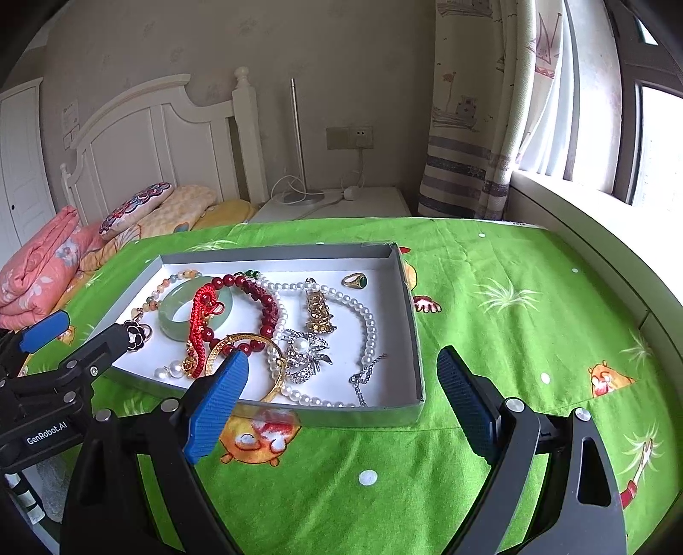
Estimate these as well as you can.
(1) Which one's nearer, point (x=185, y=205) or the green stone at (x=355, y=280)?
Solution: the green stone at (x=355, y=280)
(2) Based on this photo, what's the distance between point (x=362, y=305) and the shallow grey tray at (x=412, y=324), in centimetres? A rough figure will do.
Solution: The distance is about 6cm.
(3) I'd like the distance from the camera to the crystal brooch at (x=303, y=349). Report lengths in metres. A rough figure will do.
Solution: Close to 0.18m.
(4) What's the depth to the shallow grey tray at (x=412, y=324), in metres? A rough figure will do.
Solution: Roughly 0.17m.
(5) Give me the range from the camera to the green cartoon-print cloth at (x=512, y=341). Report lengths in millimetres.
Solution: 180mm or so.
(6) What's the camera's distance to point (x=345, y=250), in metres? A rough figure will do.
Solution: The camera is 0.26m from point (x=345, y=250).
